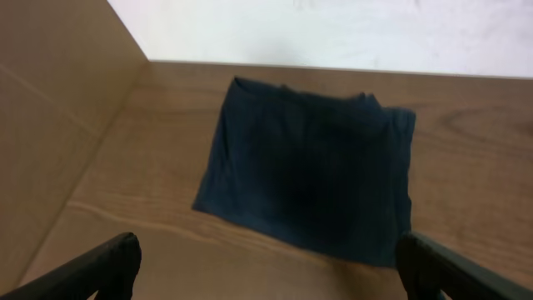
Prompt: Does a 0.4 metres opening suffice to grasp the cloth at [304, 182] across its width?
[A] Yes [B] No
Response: A

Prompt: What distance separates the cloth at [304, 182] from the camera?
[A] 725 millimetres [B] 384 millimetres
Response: B

